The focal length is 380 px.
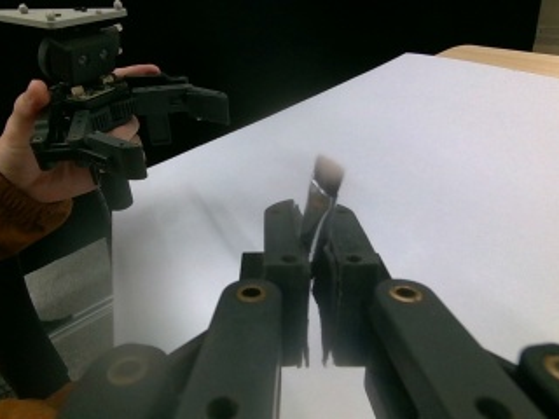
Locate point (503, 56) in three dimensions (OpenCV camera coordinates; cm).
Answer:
(31.5, -21.5, 53.6)

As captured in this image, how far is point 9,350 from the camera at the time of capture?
41.3 cm

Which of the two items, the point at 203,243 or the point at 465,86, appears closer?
the point at 203,243

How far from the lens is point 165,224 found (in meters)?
0.40

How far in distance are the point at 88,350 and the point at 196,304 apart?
111.3 cm

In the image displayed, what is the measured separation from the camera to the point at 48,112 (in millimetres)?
253

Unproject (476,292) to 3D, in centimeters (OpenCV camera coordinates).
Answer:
(12.0, 5.1, 23.4)

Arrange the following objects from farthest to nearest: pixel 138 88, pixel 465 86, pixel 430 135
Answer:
pixel 465 86 > pixel 430 135 > pixel 138 88

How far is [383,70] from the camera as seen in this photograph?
0.57 metres

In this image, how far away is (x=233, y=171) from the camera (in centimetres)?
45.2

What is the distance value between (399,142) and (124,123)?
0.872ft

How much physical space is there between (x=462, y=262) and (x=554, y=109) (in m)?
0.22

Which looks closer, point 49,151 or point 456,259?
point 49,151

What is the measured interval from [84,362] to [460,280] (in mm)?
1234

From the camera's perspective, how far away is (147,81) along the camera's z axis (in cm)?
30.7

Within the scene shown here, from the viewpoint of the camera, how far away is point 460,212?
29.2 centimetres

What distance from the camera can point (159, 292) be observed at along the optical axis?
31.5 cm
